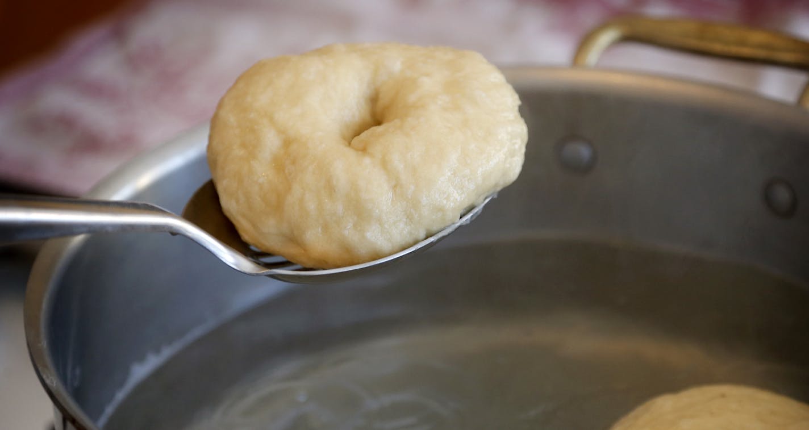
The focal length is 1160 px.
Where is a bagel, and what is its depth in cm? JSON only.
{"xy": [362, 149], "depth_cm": 37.6}
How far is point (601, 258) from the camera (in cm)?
52.4
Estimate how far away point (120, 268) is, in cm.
43.8
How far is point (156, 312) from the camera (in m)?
0.467
